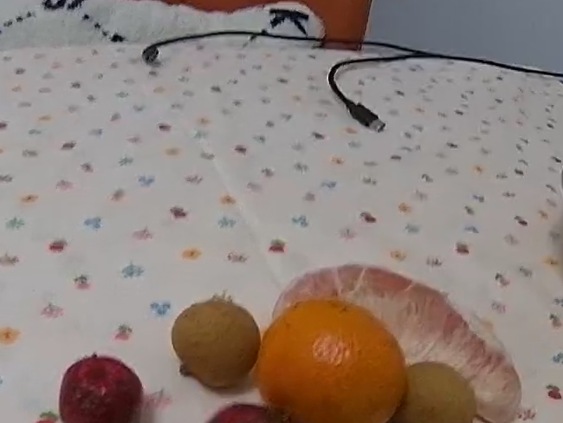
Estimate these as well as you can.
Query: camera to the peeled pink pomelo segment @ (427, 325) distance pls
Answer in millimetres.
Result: 212 mm
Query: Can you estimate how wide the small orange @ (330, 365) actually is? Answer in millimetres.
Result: 43 mm
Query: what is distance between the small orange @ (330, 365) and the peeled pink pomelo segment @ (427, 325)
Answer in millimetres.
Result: 60 mm
